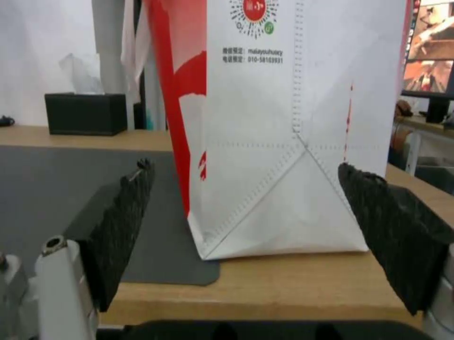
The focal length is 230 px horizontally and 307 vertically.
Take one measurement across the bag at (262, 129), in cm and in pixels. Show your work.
Real size ~ 23.0 cm
Edge pixels: (169, 129), (391, 129)
Size in pixels = 391 - 169 = 222 px
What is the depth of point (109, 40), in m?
0.860
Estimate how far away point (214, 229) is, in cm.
23.4
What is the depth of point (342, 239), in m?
0.239
